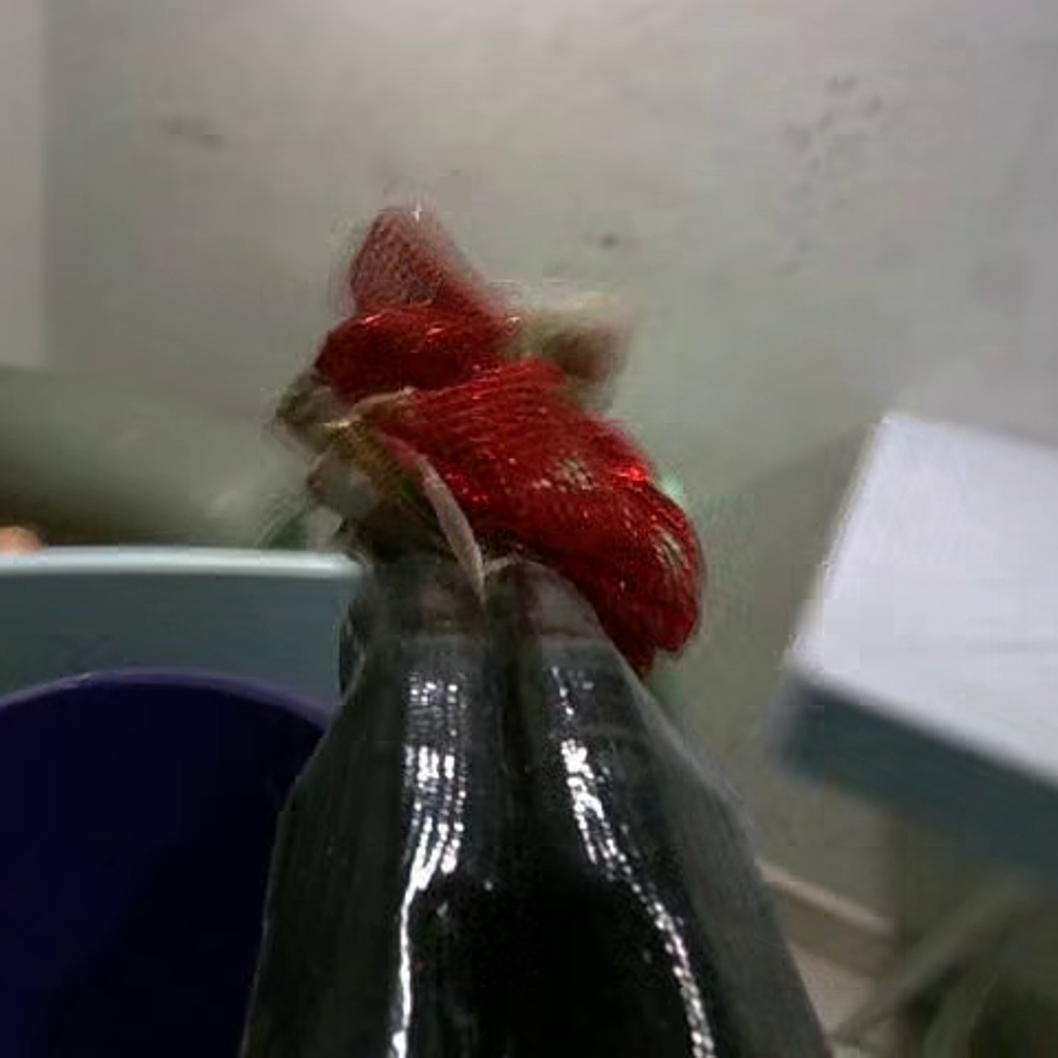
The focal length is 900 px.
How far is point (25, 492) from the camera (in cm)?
95.5
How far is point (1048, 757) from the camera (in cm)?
32.6
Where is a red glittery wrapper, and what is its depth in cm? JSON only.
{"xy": [549, 483], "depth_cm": 10.0}
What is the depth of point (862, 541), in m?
0.521
